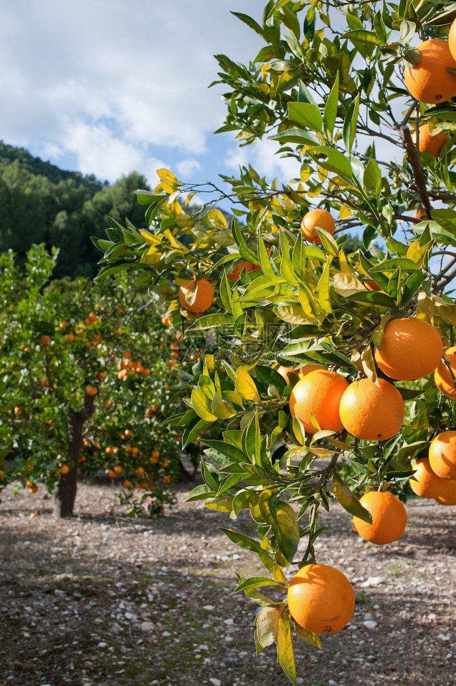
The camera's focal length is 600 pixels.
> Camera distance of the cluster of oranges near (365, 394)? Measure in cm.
61.1 centimeters
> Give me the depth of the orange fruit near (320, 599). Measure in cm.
67.1 centimeters
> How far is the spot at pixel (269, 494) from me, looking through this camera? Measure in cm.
68.9 centimeters
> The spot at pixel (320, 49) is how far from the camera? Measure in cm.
102.0 centimeters
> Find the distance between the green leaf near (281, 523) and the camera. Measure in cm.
68.9 centimeters
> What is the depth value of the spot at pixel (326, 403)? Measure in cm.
64.9 centimeters
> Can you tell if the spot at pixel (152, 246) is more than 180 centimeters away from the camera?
No
